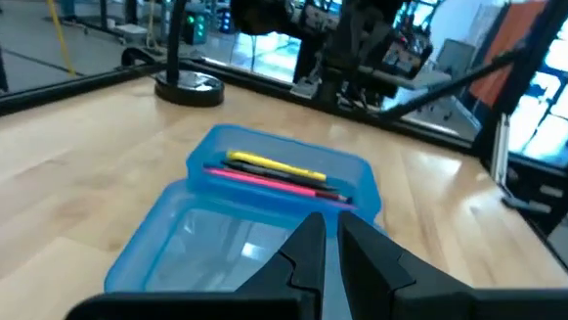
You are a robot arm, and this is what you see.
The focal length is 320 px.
Q: For this image, determine the depth of the spot at <505, 149>. Tell me briefly.
A: The spot at <505, 149> sits about 595 millimetres away.
Q: Looking at this photo, what's the depth of the spot at <35, 68>? Tell me briefly.
A: 2761 millimetres or so.
Q: please estimate depth for the spot at <112, 9>
Tell me briefly.
A: Looks like 4127 millimetres.
Q: Of the spot at <131, 136> and the spot at <254, 183>, which lies nearer to the camera? Tell me briefly.
A: The spot at <254, 183>, it seems.
Q: Of the spot at <49, 67> and the spot at <190, 146>, which has the smaller depth? Tell me briefly.
A: The spot at <190, 146>, by the look of it.
